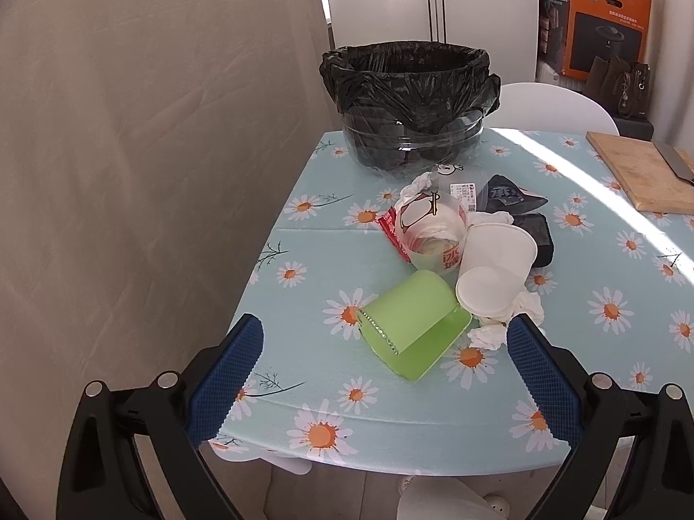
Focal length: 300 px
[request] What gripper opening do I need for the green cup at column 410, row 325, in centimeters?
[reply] 9.3 centimeters
